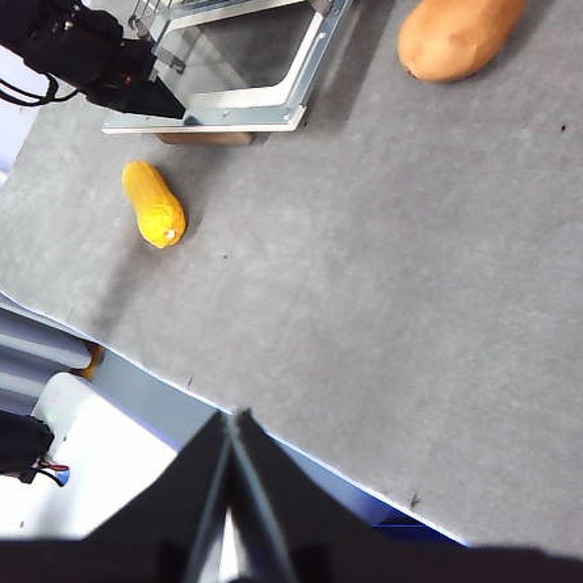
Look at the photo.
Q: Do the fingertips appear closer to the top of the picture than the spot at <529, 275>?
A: No.
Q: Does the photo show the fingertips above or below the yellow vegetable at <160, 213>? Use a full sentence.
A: In the photo, the fingertips are below the yellow vegetable at <160, 213>.
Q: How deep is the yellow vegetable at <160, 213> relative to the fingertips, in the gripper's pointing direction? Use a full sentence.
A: Measured along the approach axis, the fingertips are short of the yellow vegetable at <160, 213> by 43.8 centimeters.
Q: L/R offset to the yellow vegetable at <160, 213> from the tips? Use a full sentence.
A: In the left-right direction, the yellow vegetable at <160, 213> is displaced from the claw by 7.0 centimeters to the left.
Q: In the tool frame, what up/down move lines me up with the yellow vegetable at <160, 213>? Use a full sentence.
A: In the end effector's frame, the vertical correction needed to align with the yellow vegetable at <160, 213> is 4.5 centimeters down.
